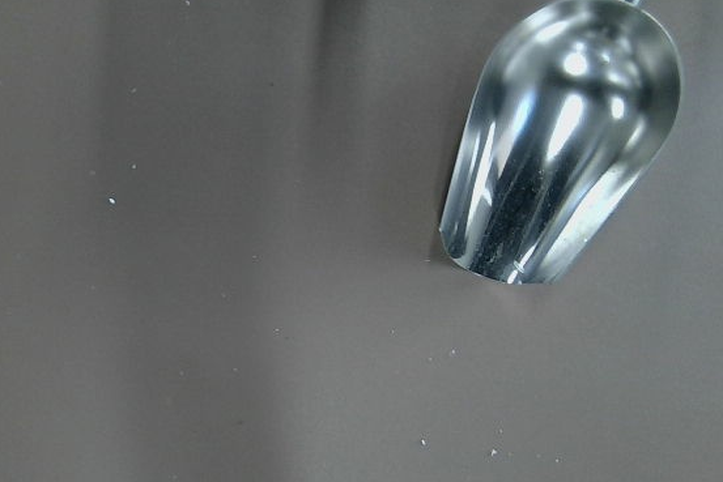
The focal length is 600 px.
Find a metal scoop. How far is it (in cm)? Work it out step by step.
Position in the image: (558, 143)
Opposite edges: (487, 60), (640, 175)
Apparent size = sqrt((640 - 487)^2 + (175 - 60)^2) = 191 px
Physical size: about 10.1 cm
Distance = focal length * physical size / apparent size = 600 * 10.1 / 191 = 31.7 cm
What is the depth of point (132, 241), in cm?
34.8
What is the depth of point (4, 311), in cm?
35.3
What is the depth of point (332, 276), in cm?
34.6
